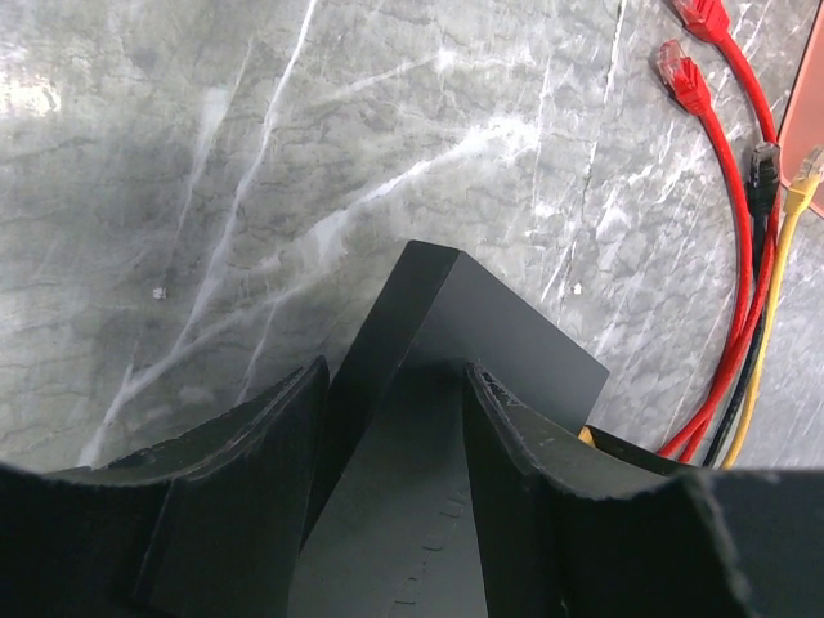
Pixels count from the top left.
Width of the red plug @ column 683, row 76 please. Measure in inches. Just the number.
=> 0.6
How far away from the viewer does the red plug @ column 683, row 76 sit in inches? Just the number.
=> 8.4
